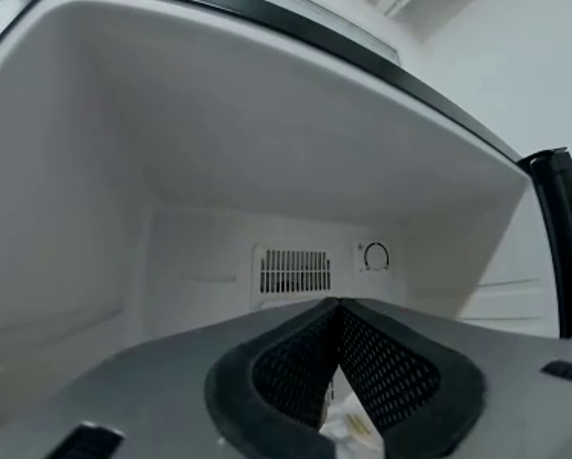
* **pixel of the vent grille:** (297, 270)
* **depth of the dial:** 0.314 metres
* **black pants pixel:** not found
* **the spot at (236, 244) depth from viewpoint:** 0.256 metres
